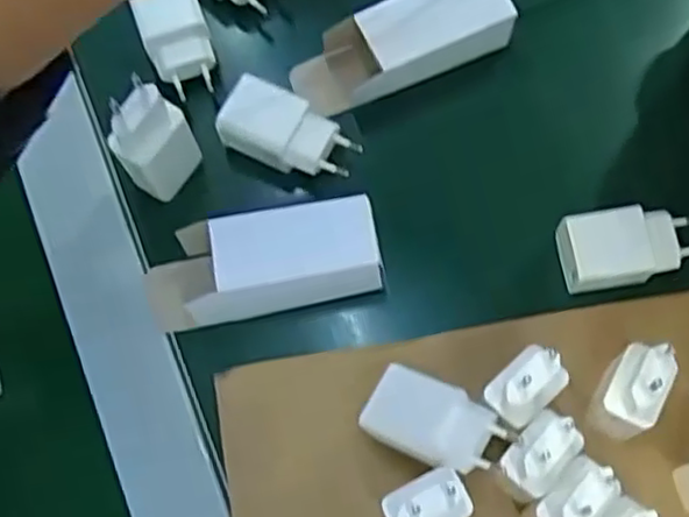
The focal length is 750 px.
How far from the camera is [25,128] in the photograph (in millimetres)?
355

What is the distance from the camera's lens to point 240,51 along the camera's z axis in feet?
1.743

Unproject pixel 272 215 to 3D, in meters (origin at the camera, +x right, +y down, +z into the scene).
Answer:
(-0.038, -0.021, 0.423)

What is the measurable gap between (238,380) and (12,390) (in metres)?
0.163

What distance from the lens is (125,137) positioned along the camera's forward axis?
41.7cm

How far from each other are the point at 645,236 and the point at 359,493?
0.214 meters

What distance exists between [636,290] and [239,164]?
0.247 metres

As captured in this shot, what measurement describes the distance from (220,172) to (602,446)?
27.7 cm

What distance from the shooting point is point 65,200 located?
1.448ft

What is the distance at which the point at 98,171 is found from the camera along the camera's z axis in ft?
1.446

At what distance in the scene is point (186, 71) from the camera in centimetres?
48.0

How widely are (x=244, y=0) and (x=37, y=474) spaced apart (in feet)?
1.067

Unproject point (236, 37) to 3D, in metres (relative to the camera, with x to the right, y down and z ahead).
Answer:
(-0.068, -0.140, 0.526)

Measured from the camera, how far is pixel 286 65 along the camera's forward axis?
54.4cm

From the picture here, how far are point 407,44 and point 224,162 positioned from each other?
5.08 inches

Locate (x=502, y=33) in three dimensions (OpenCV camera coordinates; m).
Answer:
(0.097, -0.133, 0.474)

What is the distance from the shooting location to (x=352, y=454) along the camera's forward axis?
1.305 feet

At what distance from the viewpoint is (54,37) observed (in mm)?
322
